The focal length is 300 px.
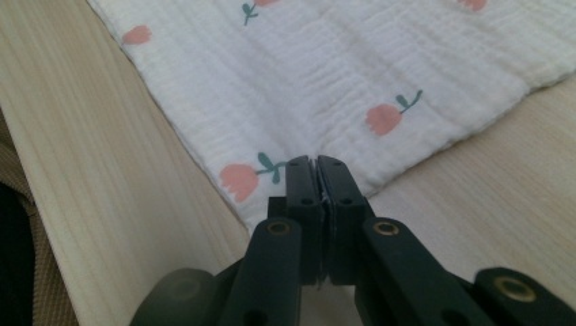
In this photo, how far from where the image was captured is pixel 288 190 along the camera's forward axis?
82mm

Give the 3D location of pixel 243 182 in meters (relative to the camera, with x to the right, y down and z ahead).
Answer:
(-0.017, 0.008, 0.118)

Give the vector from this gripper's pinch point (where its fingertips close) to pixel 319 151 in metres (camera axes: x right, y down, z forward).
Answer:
(0.002, -0.010, -0.010)

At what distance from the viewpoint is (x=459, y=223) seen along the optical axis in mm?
105

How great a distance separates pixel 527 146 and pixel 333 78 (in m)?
0.082

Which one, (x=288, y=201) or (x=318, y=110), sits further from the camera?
(x=318, y=110)

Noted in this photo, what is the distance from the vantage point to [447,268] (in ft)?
0.327

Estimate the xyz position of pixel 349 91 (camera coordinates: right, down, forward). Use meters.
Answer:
(0.027, -0.031, 0.129)

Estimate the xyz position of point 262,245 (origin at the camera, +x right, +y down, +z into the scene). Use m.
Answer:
(-0.005, 0.018, 0.064)

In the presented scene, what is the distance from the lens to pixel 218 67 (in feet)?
0.469

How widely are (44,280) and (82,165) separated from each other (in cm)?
9.9

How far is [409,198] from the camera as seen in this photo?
0.110m

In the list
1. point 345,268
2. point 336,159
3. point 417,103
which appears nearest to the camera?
point 345,268

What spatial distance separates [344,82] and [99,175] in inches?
4.44

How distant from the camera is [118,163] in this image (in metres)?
0.126

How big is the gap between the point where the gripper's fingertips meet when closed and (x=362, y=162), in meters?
0.022

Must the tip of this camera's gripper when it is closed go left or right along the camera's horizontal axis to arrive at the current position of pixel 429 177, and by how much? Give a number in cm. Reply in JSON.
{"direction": "right", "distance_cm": 4.6}

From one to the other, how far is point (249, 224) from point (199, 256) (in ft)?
0.070

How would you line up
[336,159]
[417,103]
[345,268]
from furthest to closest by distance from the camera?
[417,103]
[336,159]
[345,268]

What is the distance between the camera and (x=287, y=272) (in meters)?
0.055

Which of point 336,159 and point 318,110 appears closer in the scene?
point 336,159

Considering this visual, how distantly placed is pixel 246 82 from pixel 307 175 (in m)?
0.068

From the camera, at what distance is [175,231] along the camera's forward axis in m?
0.112

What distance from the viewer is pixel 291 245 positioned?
63 mm

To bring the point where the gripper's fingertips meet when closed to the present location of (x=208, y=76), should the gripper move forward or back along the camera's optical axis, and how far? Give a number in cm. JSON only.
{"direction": "forward", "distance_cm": 2.9}

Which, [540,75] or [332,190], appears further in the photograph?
[540,75]

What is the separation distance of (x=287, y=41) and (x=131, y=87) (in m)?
0.079
